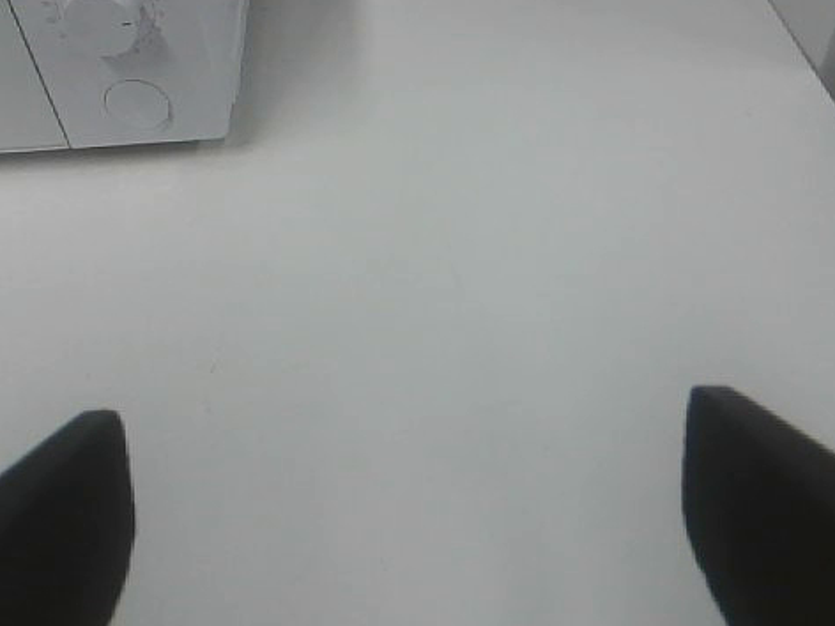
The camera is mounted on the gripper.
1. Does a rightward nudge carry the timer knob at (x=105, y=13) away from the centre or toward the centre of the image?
Toward the centre.
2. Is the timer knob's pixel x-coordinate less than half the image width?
Yes.
